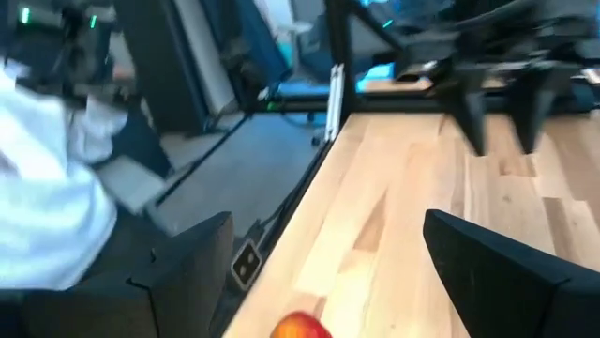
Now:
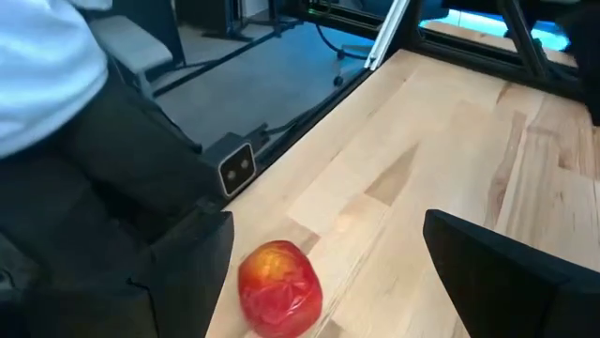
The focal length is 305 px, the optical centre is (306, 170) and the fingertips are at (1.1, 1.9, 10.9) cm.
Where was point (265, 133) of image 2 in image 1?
[260, 226]
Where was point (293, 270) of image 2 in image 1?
[309, 334]
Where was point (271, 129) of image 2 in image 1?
[264, 220]
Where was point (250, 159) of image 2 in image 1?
[254, 252]
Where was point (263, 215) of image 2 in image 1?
[277, 295]
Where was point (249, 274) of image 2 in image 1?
out of view
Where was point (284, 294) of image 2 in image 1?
out of view
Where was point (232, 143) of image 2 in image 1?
[237, 244]
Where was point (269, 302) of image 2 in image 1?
out of view
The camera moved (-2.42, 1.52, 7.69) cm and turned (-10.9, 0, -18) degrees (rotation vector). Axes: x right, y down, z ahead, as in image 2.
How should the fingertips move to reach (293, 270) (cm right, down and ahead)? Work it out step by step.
Match in image 1: (309, 334)
Lens distortion: small
Without the rotation = (309, 334) rotated by (10.9, 0, 18) degrees = (270, 260)
Disparity in x = 270 − 293 = -23 px
Pixels from centre = 270 − 306 = -36 px
Depth = (focal length × move right − pixels from centre × move ahead) ÷ disparity = (305 × (-2.42) − (-36) × 7.69) ÷ (-23) = (-738.1 − (-276.84)) ÷ (-23) = -461.26 ÷ (-23) = 20.1 cm
Right of the camera = (x − centre x) × depth ÷ focal length = (293 − 306) × 20.1 ÷ 305 = -0.9 cm
Down from the camera = (y − centre y) × depth ÷ focal length = (270 − 170) × 20.1 ÷ 305 = 6.6 cm
Offset = (right, down, depth) − fingertips = (-0.9, 6.6, 20.1) − (1.1, 1.9, 10.9) = (-2.0, 4.7, 9.2) cm
Would closing now pinch that exact spot? no
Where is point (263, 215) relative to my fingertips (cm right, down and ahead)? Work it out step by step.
Match in image 1: (277, 295)
Lens distortion: small
Without the rotation = (277, 295) rotated by (10.9, 0, 18) degrees = (252, 218)
Disparity in x = 252 − 263 = -11 px
Pixels from centre = 252 − 306 = -54 px
Depth = (focal length × move right − pixels from centre × move ahead) ÷ disparity = (305 × (-2.42) − (-54) × 7.69) ÷ (-11) = (-738.1 − (-415.26)) ÷ (-11) = -322.84 ÷ (-11) = 29.3 cm
Right of the camera = (x − centre x) × depth ÷ focal length = (263 − 306) × 29.3 ÷ 305 = -4.1 cm
Down from the camera = (y − centre y) × depth ÷ focal length = (215 − 170) × 29.3 ÷ 305 = 4.3 cm
Offset = (right, down, depth) − fingertips = (-4.1, 4.3, 29.3) − (1.1, 1.9, 10.9) = (-5.2, 2.4, 18.4) cm
Would closing now pinch that exact spot? no
